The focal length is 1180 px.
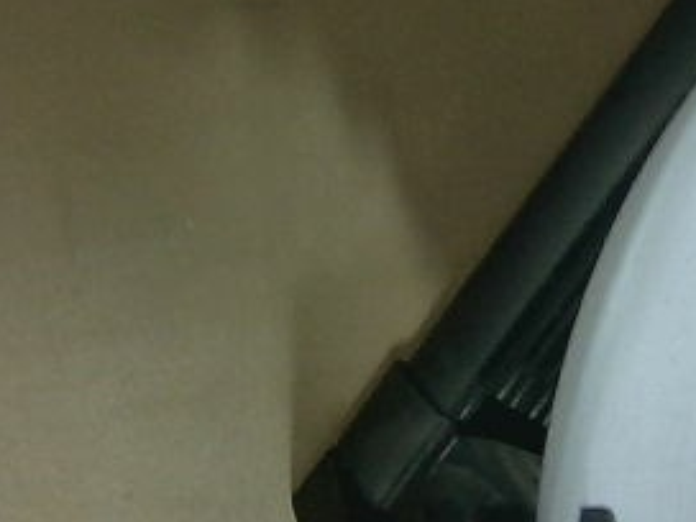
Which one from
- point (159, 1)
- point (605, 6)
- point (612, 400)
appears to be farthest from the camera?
point (605, 6)

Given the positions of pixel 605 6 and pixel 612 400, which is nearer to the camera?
pixel 612 400

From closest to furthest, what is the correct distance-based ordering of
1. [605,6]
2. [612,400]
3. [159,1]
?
1. [612,400]
2. [159,1]
3. [605,6]

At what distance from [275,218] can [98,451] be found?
0.060m

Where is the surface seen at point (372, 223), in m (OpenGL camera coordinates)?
(0.005, 0.008, -0.245)

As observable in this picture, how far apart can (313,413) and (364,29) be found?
0.084m

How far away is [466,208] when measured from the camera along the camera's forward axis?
24.9 cm

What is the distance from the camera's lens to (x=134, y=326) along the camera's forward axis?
0.242m

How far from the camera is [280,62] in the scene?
0.750ft

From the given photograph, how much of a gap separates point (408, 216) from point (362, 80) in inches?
1.23

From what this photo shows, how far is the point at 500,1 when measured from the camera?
0.234 meters

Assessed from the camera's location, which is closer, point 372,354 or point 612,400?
point 612,400

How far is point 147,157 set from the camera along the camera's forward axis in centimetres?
23.0

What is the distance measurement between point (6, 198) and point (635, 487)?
127 millimetres

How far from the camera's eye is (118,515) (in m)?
0.257

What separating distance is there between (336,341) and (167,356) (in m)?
0.035

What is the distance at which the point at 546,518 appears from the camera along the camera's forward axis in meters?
0.158

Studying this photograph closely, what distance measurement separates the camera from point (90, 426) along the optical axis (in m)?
0.248

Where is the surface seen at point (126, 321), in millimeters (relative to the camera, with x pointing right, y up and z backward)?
(-44, -12, -241)

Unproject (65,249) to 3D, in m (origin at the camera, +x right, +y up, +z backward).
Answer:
(-0.054, 0.003, -0.233)

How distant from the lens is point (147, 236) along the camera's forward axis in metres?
0.236

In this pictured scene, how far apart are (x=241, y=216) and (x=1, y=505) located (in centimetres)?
7.6
